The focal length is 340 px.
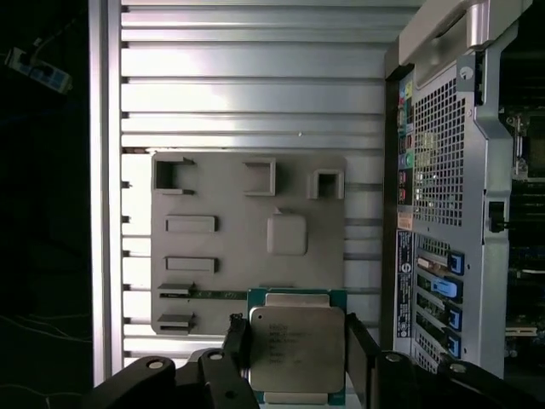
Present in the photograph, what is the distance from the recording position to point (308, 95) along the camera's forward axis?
37.6 cm

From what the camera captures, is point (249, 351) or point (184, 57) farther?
point (184, 57)

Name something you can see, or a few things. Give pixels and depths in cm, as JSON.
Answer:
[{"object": "computer case", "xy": [438, 214], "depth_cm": 27.3}, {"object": "ribbed aluminium table", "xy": [256, 95], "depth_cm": 37.7}, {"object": "cpu", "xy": [297, 348], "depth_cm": 15.0}, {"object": "grey fixture plate", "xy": [214, 282], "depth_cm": 38.1}]

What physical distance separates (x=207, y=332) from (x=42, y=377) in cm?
127.4

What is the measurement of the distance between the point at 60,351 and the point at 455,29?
1.513 meters

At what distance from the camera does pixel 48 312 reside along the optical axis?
1238 mm

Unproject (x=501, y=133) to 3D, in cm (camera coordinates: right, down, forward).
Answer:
(14.7, -4.9, 21.3)

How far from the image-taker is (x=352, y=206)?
0.381 meters

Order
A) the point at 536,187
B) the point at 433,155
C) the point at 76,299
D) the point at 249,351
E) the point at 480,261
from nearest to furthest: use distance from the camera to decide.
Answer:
the point at 249,351
the point at 480,261
the point at 433,155
the point at 536,187
the point at 76,299

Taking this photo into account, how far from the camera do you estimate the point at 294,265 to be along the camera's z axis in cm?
38.0

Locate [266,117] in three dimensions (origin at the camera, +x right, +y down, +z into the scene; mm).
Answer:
(-4, -105, 379)

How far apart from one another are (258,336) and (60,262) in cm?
132.3

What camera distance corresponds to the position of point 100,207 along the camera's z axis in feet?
1.265

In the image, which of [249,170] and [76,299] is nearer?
[249,170]

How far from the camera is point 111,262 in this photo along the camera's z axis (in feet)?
1.280

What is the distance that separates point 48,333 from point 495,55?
1523 mm

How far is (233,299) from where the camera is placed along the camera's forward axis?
1.229 ft

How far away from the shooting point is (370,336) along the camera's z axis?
13.6 cm
